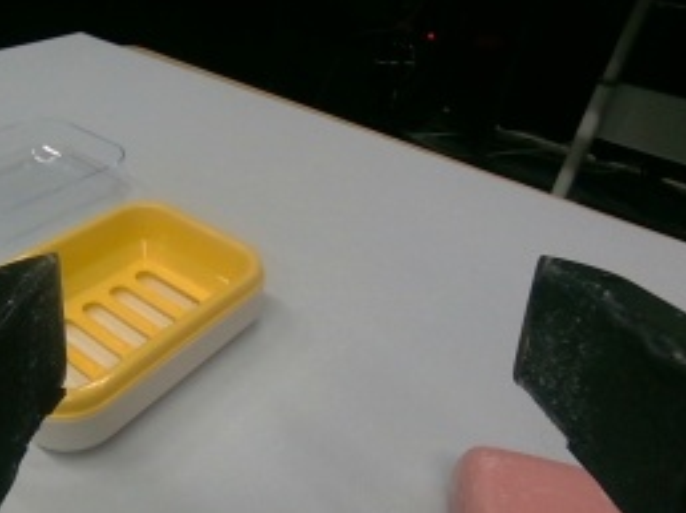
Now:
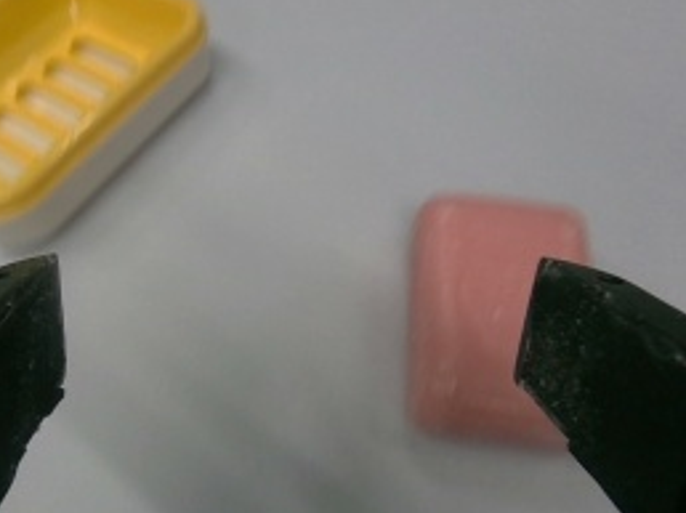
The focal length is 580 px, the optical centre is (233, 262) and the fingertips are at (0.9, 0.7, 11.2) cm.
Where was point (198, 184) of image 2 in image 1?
[244, 414]
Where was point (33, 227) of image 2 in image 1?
[86, 433]
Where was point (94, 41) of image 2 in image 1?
[157, 276]
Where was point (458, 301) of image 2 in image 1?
out of view
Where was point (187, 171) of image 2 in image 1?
[234, 400]
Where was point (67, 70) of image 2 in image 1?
[130, 297]
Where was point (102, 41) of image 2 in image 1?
[164, 278]
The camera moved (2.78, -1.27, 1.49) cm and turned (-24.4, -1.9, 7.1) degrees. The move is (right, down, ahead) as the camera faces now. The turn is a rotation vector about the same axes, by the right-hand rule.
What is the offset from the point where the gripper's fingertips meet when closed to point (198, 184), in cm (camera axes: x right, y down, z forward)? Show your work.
Same point in image 1: (244, 414)
Lens distortion: small
Without the rotation = (244, 414) rotated by (24.4, 1.9, -7.1) degrees = (266, 160)
Parallax in x = 266 - 198 = 68 px
Pixels from centre = 266 - 233 = 33 px
Depth = (focal length * move right - pixels from centre * move ahead) / parallax = (580 * 2.78 - 33 * 1.49) / 68 = (1612.4 - 49.17) / 68 = 1563.23 / 68 = 23.0 cm
Right of the camera = (x - centre x) * depth / focal length = (198 - 233) * 23.0 / 580 = -1.4 cm
Down from the camera = (y - centre y) * depth / focal length = (184 - 262) * 23.0 / 580 = -3.1 cm
Offset = (right, down, depth) - fingertips = (-1.4, -3.1, 23.0) - (0.9, 0.7, 11.2) = (-2.3, -3.8, 11.8) cm
Would closing now pinch that exact spot? no
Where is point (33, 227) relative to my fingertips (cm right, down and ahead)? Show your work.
Same point in image 1: (86, 433)
Lens distortion: small
Without the rotation = (86, 433) rotated by (24.4, 1.9, -7.1) degrees = (118, 196)
Parallax in x = 118 - 33 = 85 px
Pixels from centre = 118 - 233 = -115 px
Depth = (focal length * move right - pixels from centre * move ahead) / parallax = (580 * 2.78 - (-115) * 1.49) / 85 = (1612.4 - (-171.35)) / 85 = 1783.75 / 85 = 21.0 cm
Right of the camera = (x - centre x) * depth / focal length = (33 - 233) * 21.0 / 580 = -7.2 cm
Down from the camera = (y - centre y) * depth / focal length = (227 - 262) * 21.0 / 580 = -1.3 cm
Offset = (right, down, depth) - fingertips = (-7.2, -1.3, 21.0) - (0.9, 0.7, 11.2) = (-8.1, -2.0, 9.8) cm
Would closing now pinch that exact spot? no
